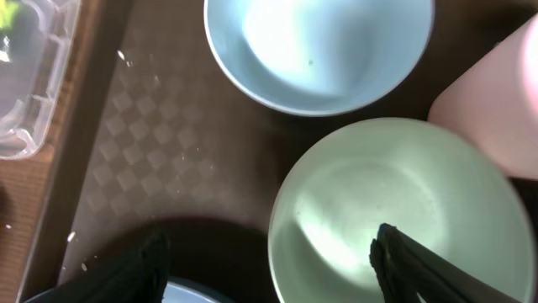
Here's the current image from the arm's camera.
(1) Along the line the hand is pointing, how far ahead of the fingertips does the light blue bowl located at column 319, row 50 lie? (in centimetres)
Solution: Approximately 12 centimetres.
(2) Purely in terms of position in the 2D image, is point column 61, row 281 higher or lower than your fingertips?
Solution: In the 2D image, point column 61, row 281 appears lower than the fingertips.
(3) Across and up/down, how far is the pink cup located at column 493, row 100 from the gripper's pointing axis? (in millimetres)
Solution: The gripper should go 96 millimetres to the right and 43 millimetres up.
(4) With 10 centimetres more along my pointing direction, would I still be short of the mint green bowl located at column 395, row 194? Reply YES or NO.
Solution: NO.
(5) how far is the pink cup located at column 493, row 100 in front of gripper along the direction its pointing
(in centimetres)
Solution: Looks like 4 centimetres.
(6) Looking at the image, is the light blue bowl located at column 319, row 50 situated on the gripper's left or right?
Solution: I'd say right.
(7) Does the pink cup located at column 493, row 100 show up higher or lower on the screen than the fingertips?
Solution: The pink cup located at column 493, row 100 is higher in the photo.
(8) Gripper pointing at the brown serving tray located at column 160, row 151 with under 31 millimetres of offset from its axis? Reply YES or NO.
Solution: NO.
